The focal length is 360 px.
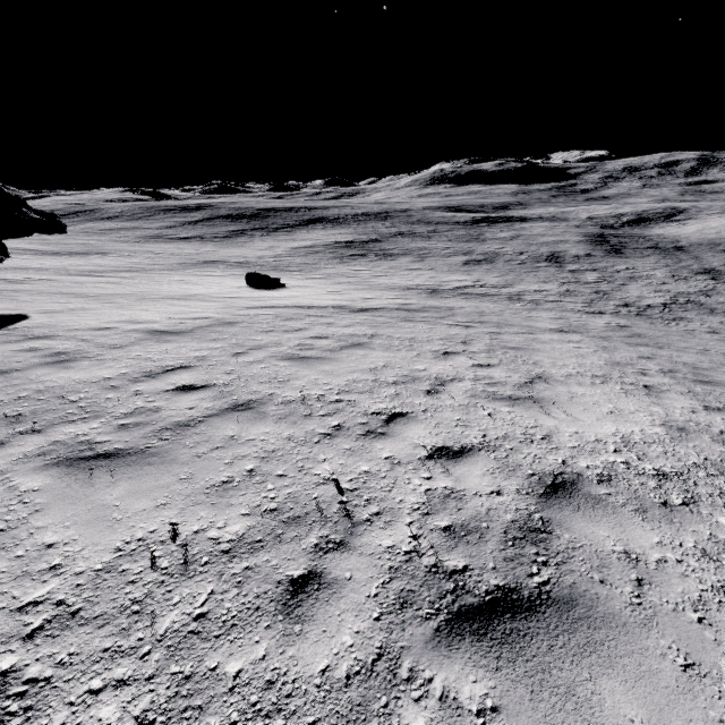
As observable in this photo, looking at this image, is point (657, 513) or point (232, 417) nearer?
point (657, 513)

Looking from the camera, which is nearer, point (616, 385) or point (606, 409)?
point (606, 409)

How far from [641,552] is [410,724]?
2405 millimetres

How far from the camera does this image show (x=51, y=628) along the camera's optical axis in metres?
2.26

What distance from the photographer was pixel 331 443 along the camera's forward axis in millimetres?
4414

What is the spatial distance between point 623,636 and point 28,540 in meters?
4.40

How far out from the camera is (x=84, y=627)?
2.28 m

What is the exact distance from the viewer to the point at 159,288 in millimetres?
16672

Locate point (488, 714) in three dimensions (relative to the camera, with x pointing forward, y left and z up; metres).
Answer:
(1.96, -0.68, -1.90)

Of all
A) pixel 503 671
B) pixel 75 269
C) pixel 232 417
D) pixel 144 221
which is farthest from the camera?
pixel 144 221

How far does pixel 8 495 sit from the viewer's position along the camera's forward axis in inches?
131

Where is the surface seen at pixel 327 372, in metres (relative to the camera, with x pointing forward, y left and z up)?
(6.89, 0.66, -0.18)

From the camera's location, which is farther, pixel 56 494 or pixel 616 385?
pixel 616 385

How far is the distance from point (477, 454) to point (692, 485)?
2.28 metres

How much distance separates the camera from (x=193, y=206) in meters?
78.4

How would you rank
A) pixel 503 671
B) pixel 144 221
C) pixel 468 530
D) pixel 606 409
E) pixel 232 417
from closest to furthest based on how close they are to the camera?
pixel 503 671
pixel 468 530
pixel 232 417
pixel 606 409
pixel 144 221

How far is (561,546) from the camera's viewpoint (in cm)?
306

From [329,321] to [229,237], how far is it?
46262mm

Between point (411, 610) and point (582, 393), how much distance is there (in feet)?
18.8

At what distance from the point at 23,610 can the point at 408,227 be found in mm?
59856

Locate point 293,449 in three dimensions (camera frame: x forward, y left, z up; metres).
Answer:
(4.26, 0.80, -1.02)

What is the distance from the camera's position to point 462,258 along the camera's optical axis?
3572 centimetres

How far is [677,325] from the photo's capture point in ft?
54.9
